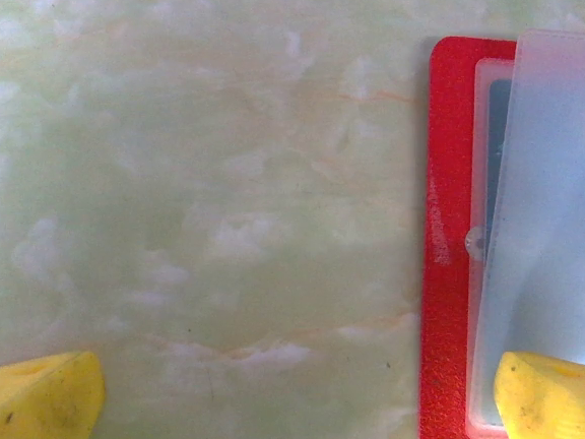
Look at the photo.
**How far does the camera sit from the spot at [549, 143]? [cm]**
11 cm.

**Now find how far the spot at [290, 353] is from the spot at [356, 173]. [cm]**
5 cm.

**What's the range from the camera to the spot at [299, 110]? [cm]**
11 cm.

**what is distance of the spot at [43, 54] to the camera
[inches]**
4 in.

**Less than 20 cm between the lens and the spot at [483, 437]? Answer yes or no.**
Yes.

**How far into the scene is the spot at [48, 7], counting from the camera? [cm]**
11 cm.

